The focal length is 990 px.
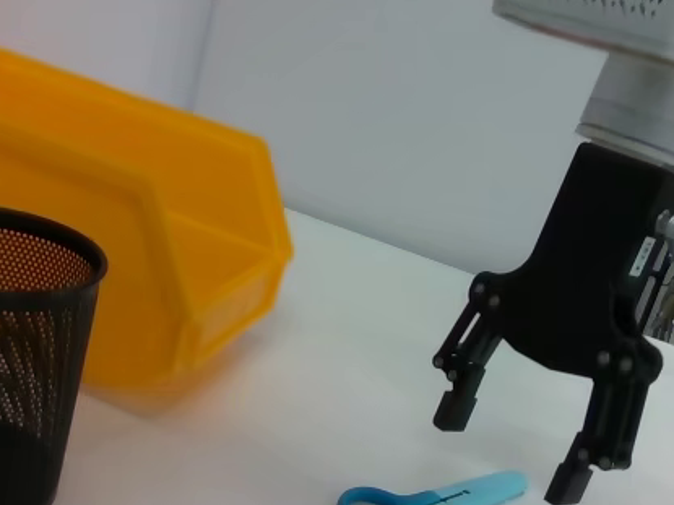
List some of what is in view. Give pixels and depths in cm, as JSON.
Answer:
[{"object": "yellow bin", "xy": [73, 202], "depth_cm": 46.3}]

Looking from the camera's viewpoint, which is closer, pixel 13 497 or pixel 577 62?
pixel 13 497

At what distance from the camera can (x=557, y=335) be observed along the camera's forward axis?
398 millimetres

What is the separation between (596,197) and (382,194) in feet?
1.601

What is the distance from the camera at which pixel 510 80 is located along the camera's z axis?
31.99 inches

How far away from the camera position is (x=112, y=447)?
1.476 feet

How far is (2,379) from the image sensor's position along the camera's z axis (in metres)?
0.351

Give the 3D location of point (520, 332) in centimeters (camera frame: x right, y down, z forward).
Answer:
(7.6, 3.3, 40.8)

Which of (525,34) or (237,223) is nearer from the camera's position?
(237,223)

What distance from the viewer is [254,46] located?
2.851 feet

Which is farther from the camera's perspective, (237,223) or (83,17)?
(83,17)

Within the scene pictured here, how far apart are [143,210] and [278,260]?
128 millimetres

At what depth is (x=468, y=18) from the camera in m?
0.810

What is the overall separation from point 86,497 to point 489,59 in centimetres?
53.1

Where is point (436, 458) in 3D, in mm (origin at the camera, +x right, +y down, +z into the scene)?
(52, 109, 521)

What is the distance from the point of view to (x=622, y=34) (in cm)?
34.1

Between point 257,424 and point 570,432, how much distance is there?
0.205 m

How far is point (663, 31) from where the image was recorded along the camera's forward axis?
1.097 feet
